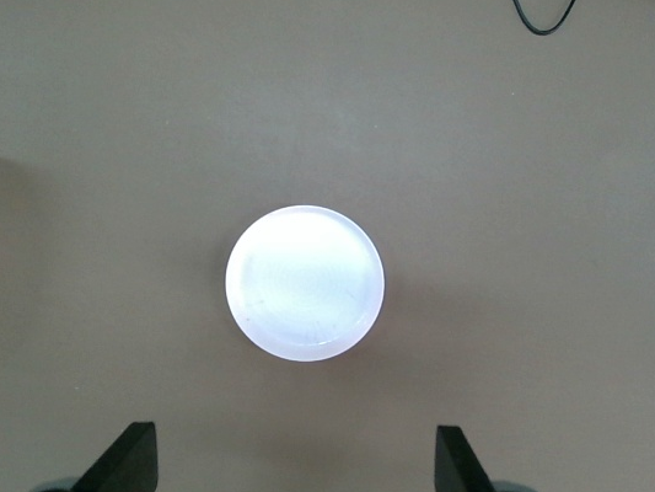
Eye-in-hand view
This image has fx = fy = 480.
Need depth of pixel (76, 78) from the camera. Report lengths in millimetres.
The distance between the lens and pixel (76, 78) is 553 millimetres.
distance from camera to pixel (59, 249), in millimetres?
The picture puts pixel (59, 249) at a depth of 574 millimetres.
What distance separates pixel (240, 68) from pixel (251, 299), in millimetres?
The segment joining pixel (240, 68) and pixel (251, 299) has a length of 267 millimetres.
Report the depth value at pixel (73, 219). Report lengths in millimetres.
From where the picture was taken, pixel (73, 219) is about 570 millimetres away.
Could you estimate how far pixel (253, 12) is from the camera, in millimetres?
Measured from the camera, pixel (253, 12) is 541 millimetres away.
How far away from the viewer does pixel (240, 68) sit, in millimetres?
From the viewpoint of this photo, pixel (240, 68) is 547 millimetres away.
